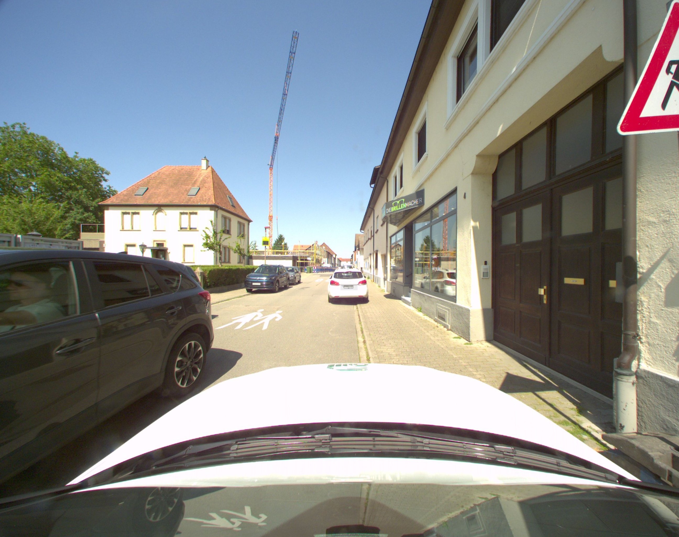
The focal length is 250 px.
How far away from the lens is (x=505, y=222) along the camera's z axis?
497 cm

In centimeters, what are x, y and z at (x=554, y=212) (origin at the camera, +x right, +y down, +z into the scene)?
(289, -74, 350)

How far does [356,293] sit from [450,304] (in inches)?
201

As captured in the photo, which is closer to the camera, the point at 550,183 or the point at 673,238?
the point at 673,238

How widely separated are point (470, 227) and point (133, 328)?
5.35 m

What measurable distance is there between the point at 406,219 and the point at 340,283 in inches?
149

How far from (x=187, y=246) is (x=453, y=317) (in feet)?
95.6

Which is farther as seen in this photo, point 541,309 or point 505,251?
point 505,251

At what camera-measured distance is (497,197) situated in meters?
5.01

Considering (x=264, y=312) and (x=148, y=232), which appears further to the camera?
(x=148, y=232)

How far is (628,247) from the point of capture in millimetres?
2153

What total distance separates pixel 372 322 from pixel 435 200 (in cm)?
378

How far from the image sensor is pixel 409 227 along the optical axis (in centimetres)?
1104

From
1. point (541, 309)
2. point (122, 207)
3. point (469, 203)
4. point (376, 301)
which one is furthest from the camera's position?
point (122, 207)

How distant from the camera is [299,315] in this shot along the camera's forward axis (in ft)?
27.0

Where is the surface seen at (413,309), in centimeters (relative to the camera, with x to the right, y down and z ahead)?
(238, 143, 869)

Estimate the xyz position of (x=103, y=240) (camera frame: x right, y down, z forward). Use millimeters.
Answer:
(-26920, -2961, 28349)

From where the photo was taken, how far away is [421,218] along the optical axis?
30.1 ft

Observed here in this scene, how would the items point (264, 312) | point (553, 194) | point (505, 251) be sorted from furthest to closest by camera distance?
point (264, 312) > point (505, 251) > point (553, 194)

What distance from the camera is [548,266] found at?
11.8ft

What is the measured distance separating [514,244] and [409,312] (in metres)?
4.33

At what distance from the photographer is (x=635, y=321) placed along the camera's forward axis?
2119 millimetres

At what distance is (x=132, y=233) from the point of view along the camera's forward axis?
27181 millimetres
